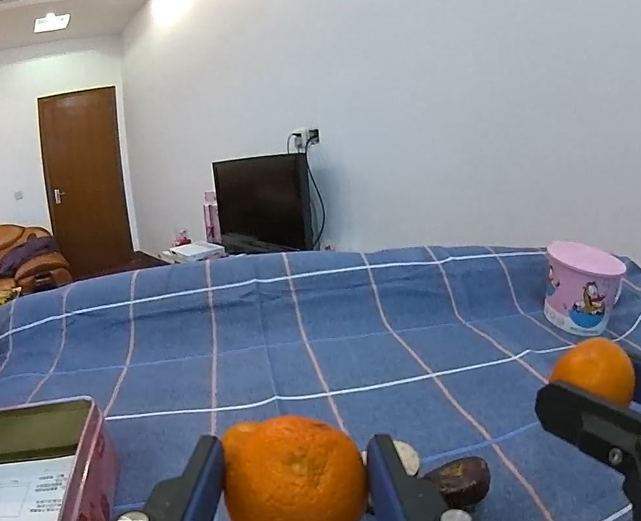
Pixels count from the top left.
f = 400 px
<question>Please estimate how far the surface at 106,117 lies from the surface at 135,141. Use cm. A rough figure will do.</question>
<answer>60 cm</answer>
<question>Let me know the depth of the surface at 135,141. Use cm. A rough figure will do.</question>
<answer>367 cm</answer>
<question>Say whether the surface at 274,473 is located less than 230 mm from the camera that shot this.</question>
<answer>Yep</answer>
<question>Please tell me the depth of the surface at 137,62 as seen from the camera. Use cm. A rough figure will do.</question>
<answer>335 cm</answer>
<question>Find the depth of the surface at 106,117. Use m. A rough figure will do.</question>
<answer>3.77 m</answer>
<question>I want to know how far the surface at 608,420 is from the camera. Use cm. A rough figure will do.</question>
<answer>9 cm</answer>
